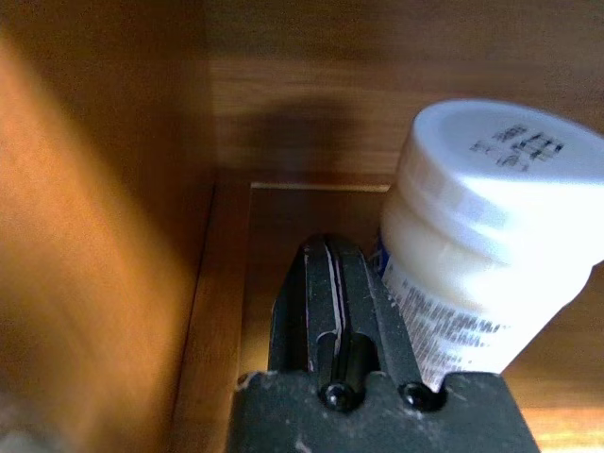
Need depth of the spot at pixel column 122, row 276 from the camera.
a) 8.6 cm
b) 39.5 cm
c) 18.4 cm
a
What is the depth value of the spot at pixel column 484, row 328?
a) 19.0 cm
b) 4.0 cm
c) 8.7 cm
c
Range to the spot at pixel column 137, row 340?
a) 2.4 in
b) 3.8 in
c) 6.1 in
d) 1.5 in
b
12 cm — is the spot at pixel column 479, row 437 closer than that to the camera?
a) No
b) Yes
b
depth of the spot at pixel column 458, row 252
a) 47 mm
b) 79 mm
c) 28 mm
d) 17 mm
b
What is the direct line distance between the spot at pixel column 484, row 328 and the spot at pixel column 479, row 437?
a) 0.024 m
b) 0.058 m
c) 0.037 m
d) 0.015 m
c
